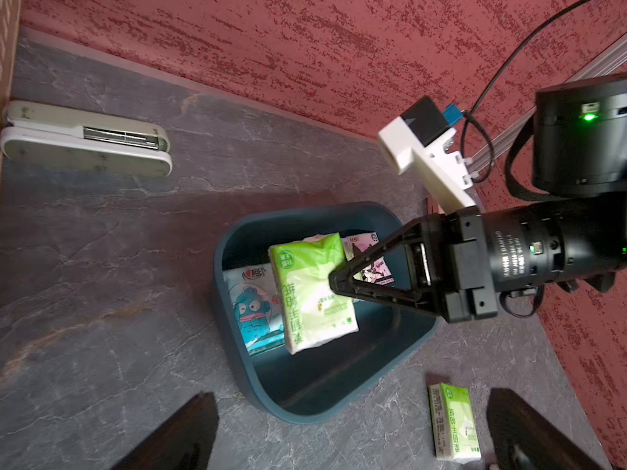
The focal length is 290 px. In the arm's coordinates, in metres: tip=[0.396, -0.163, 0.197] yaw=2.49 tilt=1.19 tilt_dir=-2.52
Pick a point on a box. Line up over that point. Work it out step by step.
Box: at (231, 272)
Spot straight below the gripper: (211, 437)
Error right in the image ≈ -0.021 m (measured parallel to the ground, though from here the point appears right of the landing spot)
Error up in the image ≈ 0.111 m
Image right, in the arm's axes = (cos(yaw), sin(yaw)) = (cos(2.49), sin(2.49)) = (-0.795, 0.606)
Image up, in the arm's axes = (-sin(yaw), cos(yaw)) = (-0.606, -0.795)
Move = error right · image right + error up · image up = -0.021 · (-0.795, 0.606) + 0.111 · (-0.606, -0.795) = (-0.051, -0.101) m
Target = tip + move = (0.396, -0.163) + (-0.051, -0.101) = (0.345, -0.264) m
Distance to move = √((-0.051)² + (-0.101)²) = 0.113 m
Lined up already (within 0.02 m)? 0.113 ≥ 0.02, so no
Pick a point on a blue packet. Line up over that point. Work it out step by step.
Blue packet: at (253, 308)
Spot straight below the gripper: (211, 437)
Error right in the image ≈ 0.003 m
Error up in the image ≈ 0.085 m
Image right, in the arm's axes = (cos(yaw), sin(yaw)) = (cos(2.49), sin(2.49)) = (-0.795, 0.606)
Image up, in the arm's axes = (-sin(yaw), cos(yaw)) = (-0.606, -0.795)
Move = error right · image right + error up · image up = 0.003 · (-0.795, 0.606) + 0.085 · (-0.606, -0.795) = (-0.054, -0.066) m
Target = tip + move = (0.396, -0.163) + (-0.054, -0.066) = (0.342, -0.229) m
Distance to move = √((-0.054)² + (-0.066)²) = 0.085 m
Lined up already (within 0.02 m)? 0.085 ≥ 0.02, so no
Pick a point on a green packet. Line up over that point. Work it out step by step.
Green packet: at (314, 294)
Spot straight below the gripper: (211, 437)
Error right in the image ≈ 0.041 m
Error up in the image ≈ 0.094 m
Image right, in the arm's axes = (cos(yaw), sin(yaw)) = (cos(2.49), sin(2.49)) = (-0.795, 0.606)
Image up, in the arm's axes = (-sin(yaw), cos(yaw)) = (-0.606, -0.795)
Move = error right · image right + error up · image up = 0.041 · (-0.795, 0.606) + 0.094 · (-0.606, -0.795) = (-0.090, -0.050) m
Target = tip + move = (0.396, -0.163) + (-0.090, -0.050) = (0.306, -0.213) m
Distance to move = √((-0.090)² + (-0.050)²) = 0.103 m
Lined up already (within 0.02 m)? 0.103 ≥ 0.02, so no
